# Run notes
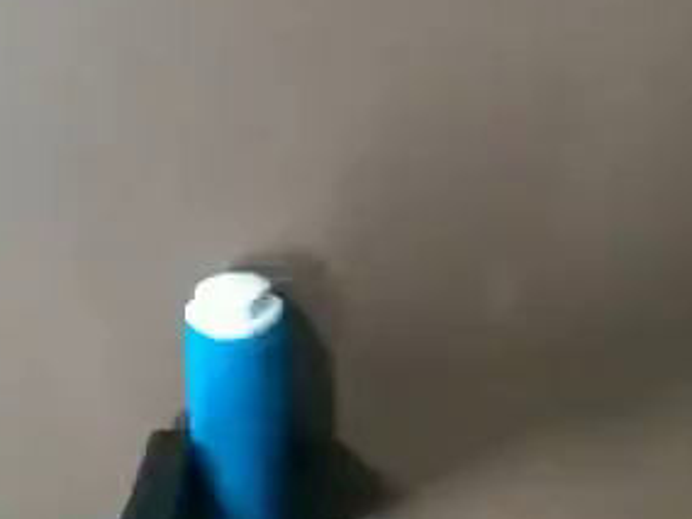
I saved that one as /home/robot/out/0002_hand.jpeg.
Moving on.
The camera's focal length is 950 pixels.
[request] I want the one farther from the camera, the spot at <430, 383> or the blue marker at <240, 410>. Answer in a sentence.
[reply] It's the spot at <430, 383>.
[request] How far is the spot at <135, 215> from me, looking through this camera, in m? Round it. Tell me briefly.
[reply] About 0.15 m from the camera.
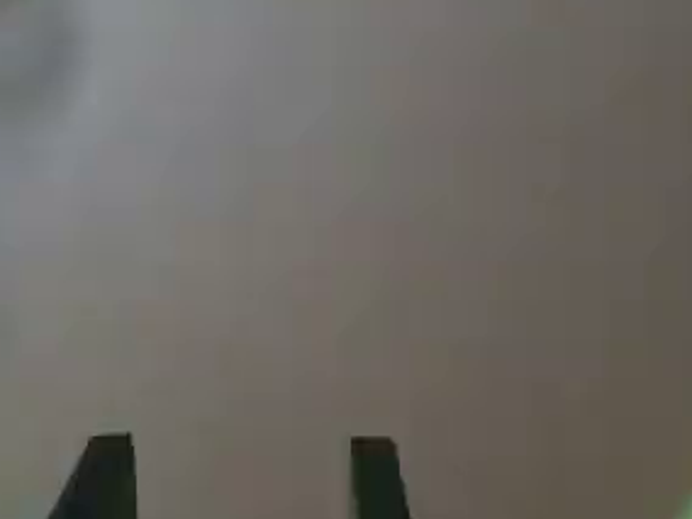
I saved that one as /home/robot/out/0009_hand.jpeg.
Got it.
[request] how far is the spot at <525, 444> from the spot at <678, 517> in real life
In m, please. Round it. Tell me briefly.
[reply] About 0.05 m, straight-line.
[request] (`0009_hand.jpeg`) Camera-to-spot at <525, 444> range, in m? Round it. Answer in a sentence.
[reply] Its depth is about 0.32 m.
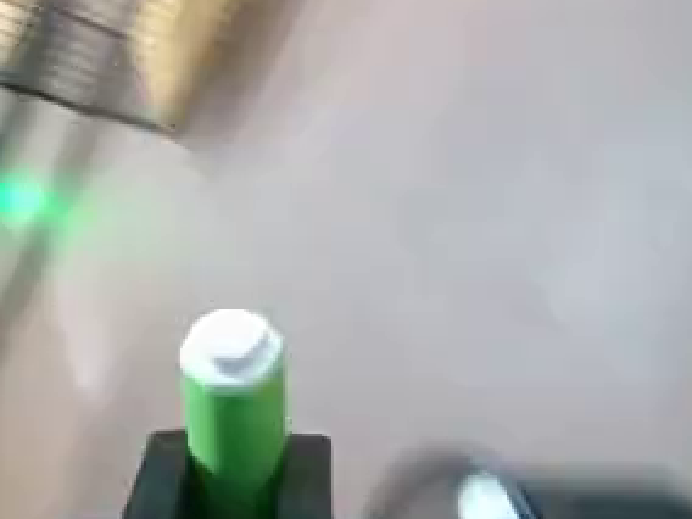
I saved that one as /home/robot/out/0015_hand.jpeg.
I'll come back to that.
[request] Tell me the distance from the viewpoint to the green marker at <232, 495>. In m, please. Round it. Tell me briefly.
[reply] 0.14 m from the camera.
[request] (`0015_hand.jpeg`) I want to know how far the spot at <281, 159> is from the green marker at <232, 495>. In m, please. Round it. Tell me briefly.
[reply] roughly 0.50 m
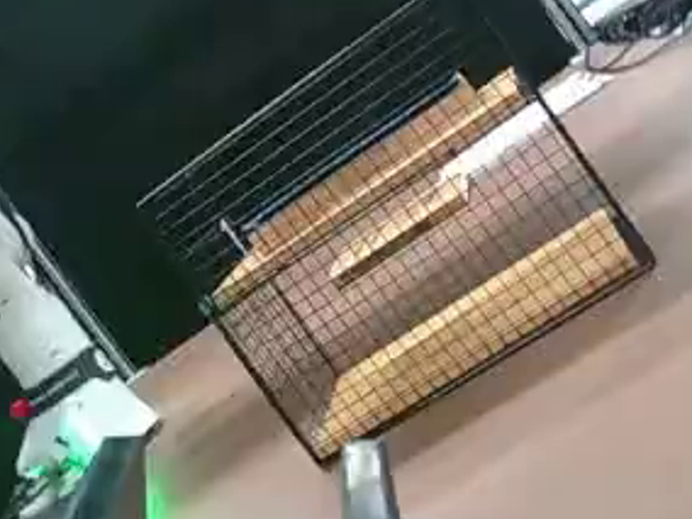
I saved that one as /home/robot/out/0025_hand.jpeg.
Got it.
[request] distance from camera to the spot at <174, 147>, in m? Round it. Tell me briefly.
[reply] Close to 1.86 m.
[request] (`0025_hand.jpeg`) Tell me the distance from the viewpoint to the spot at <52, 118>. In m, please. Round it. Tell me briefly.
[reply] Roughly 1.84 m from the viewpoint.
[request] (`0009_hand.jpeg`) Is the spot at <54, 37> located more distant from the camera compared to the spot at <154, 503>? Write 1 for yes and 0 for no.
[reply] 0
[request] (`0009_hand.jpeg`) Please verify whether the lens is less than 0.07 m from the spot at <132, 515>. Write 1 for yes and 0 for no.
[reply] 0
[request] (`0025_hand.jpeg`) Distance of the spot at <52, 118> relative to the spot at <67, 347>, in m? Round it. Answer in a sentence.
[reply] My estimate is 0.75 m.
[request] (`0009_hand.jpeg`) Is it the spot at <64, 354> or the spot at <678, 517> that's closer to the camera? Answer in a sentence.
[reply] That's the spot at <678, 517>.
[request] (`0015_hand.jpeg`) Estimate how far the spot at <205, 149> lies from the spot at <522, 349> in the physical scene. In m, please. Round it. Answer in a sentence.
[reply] The distance is about 0.37 m.
